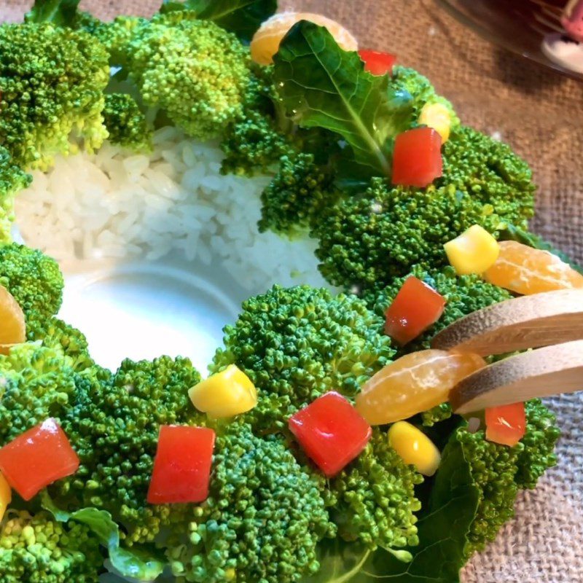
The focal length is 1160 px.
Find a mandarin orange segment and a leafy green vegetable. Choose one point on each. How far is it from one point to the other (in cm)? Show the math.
Mandarin orange segment: at (413, 385), depth ~ 18.3 cm
Leafy green vegetable: at (432, 536), depth ~ 18.6 cm
Offset in the image plane ~ 2.5 cm
Depth offset = 18.6 - 18.3 = 0.3 cm
Total distance = sqrt(offset in the image plane**2 + depth offset**2) = sqrt(2.5**2 + 0.3**2) = 2.5 cm
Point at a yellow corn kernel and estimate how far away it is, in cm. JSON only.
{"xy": [224, 393], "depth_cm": 17.9}
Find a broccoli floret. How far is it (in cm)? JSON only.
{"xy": [424, 214], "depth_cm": 21.0}
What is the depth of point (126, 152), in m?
0.232
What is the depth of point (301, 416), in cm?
18.1
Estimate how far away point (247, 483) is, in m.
0.173
